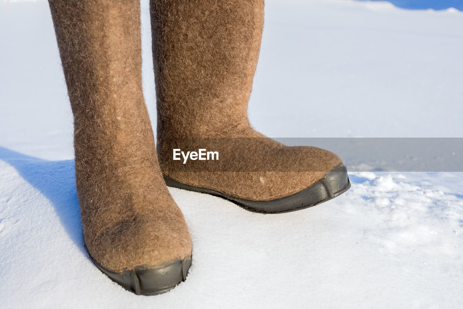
Estimate, in the real 3D scene, the distance from the boot toe at [150, 277] to the spot at [127, 162]. -> About 6.3 inches.
Give me the depth of the boot toe at [150, 277]. -> About 29.2 inches.
Which is the more faraway one, the spot at [128, 16] or the spot at [223, 200]? -> The spot at [223, 200].
Does the spot at [127, 162] lie beyond 40 inches of the camera? Return a boolean. -> False
